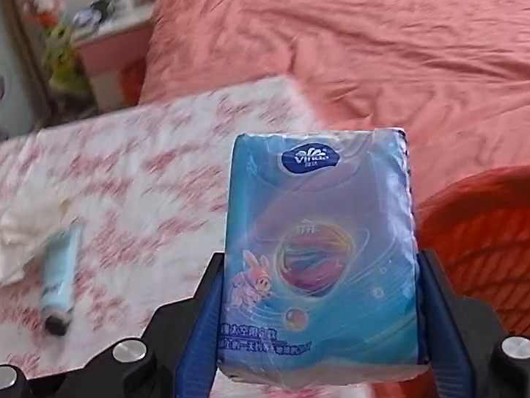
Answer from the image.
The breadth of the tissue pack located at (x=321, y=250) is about 46 millimeters.
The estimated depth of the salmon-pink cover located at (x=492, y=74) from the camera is 1025 millimeters.
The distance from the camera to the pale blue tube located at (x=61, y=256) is 296 millimeters.
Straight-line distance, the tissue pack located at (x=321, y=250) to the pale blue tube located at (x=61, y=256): 282 millimeters.
